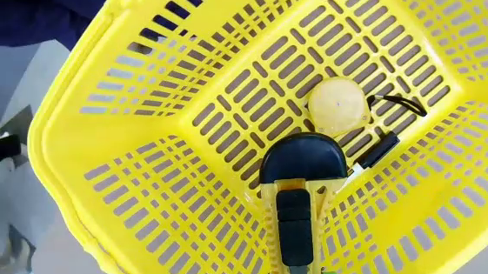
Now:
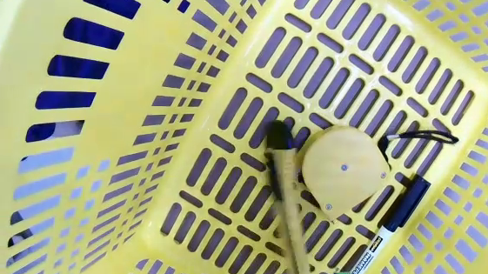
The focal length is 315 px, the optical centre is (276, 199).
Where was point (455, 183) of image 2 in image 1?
[419, 144]
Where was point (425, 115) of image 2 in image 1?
[408, 92]
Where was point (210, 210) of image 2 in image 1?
[235, 115]
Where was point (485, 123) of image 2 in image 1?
[453, 109]
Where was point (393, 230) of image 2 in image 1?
[364, 168]
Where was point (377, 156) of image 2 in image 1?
[364, 103]
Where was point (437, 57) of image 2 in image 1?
[426, 55]
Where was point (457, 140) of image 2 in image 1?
[426, 113]
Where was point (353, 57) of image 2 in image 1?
[366, 38]
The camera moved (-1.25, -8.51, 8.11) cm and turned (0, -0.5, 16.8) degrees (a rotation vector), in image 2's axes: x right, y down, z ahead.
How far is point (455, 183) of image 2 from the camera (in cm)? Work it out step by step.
Same point in image 1: (419, 144)
Lens distortion: too large to triangulate
Depth ≈ 21.9 cm
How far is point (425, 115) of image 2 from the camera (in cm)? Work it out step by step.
Same point in image 1: (408, 92)
Lens distortion: too large to triangulate
Depth ≈ 22.4 cm
